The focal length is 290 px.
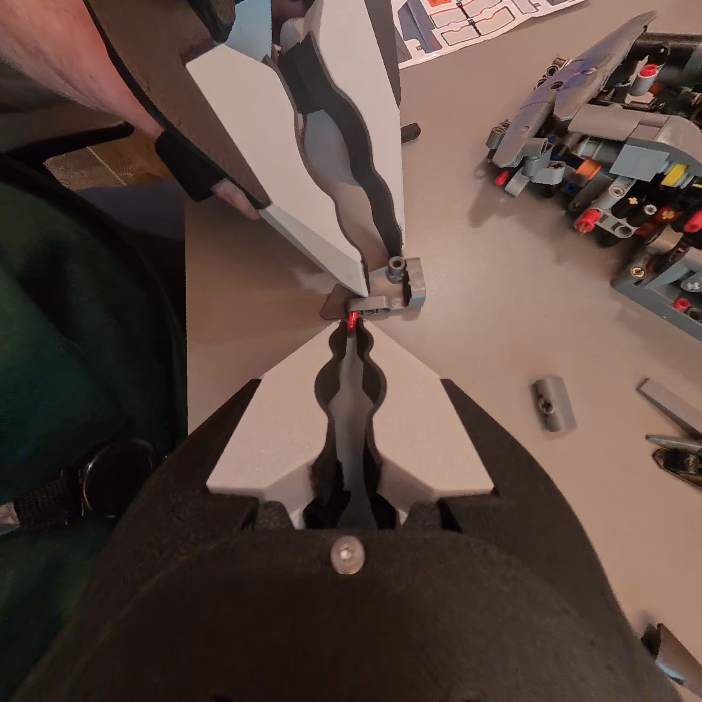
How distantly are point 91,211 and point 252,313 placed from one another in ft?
0.380

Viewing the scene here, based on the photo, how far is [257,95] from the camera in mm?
94

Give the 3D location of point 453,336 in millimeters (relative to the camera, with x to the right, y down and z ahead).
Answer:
(53, -7, 153)

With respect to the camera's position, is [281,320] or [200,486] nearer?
[200,486]

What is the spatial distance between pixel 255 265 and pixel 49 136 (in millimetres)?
304

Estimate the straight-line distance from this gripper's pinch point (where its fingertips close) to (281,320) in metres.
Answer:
0.039

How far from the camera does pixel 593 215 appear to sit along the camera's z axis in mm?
143

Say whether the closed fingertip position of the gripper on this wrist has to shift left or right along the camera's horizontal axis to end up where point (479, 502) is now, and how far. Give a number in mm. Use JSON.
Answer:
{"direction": "right", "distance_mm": 26}

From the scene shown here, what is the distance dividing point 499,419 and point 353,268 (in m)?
0.100

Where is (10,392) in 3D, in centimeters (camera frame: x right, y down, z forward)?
(-11.6, 1.4, 10.0)

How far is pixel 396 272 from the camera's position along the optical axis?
152 mm

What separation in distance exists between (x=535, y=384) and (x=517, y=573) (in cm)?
11.3

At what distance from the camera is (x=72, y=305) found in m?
0.130

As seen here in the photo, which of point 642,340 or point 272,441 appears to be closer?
point 272,441

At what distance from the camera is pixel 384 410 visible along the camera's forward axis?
0.083 meters

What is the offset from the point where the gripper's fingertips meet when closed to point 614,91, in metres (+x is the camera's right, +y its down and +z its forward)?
(0.143, -0.126, 0.008)

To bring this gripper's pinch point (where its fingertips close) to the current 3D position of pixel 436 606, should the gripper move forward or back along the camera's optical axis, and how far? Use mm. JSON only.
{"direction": "back", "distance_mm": 109}

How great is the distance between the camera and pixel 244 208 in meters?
0.127

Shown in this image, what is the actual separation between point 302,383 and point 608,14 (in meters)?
0.318

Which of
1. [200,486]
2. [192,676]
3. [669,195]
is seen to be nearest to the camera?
[192,676]

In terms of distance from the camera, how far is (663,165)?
12.2 centimetres

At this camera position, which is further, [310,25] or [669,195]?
[669,195]

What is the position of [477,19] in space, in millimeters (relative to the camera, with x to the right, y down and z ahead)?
(87, -229, 204)

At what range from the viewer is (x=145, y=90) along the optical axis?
8.0 cm

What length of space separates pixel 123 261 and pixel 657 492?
0.285 meters

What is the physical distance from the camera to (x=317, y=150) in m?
0.152

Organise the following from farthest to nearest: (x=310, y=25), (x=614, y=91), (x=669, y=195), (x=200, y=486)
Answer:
(x=614, y=91), (x=669, y=195), (x=310, y=25), (x=200, y=486)
